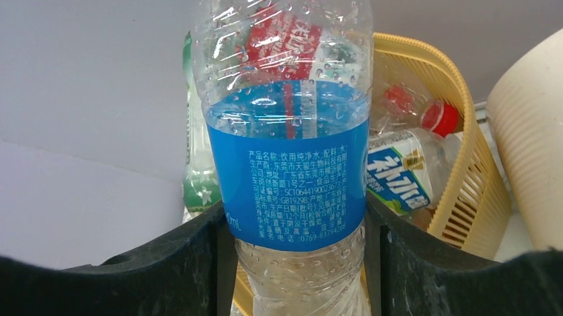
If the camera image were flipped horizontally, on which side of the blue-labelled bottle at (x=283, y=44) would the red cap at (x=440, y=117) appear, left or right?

Left

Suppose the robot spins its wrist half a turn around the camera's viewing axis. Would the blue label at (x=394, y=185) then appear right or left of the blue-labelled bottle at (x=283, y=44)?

Left

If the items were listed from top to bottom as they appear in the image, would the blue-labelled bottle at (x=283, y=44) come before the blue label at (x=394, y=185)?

Yes

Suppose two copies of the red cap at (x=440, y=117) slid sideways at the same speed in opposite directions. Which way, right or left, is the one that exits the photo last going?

Left

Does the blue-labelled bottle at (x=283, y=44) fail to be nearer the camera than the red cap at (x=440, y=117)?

No

